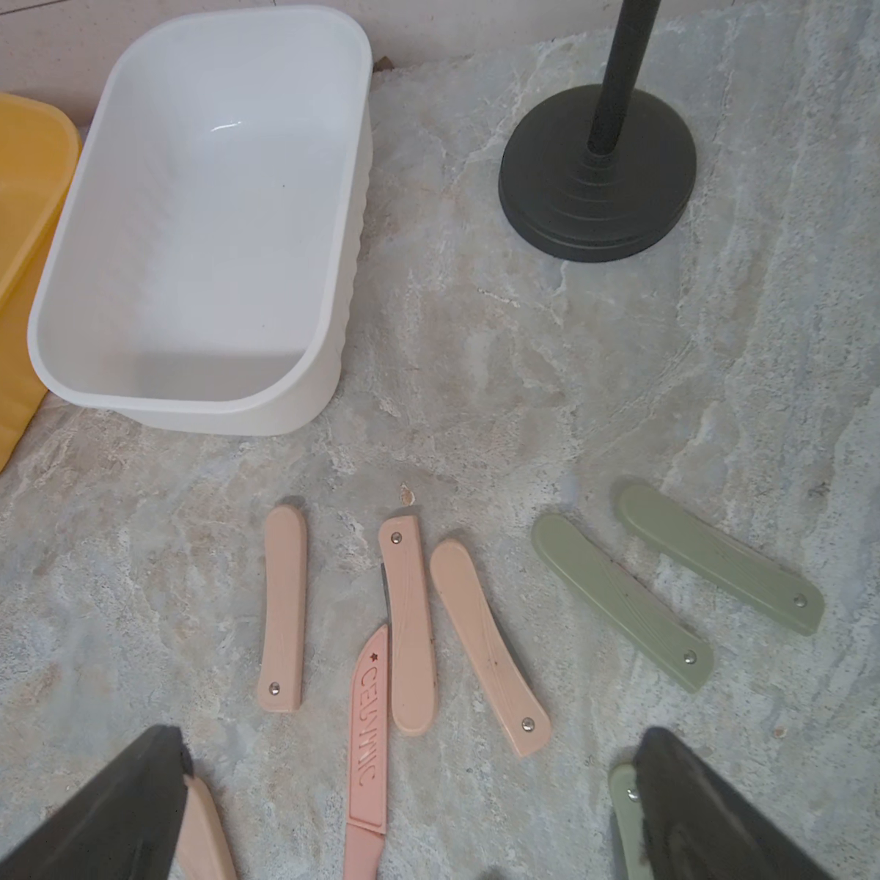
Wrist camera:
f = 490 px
[request] If this photo were printed on clear film and viewed from the front, would the grey-green fruit knives @ (620, 602) be on the left or right of the lettered blade?
[reply] right
[request] Would the grey-green fruit knives @ (620, 602) have to shift right in the image to move horizontally toward the lettered blade?
[reply] no
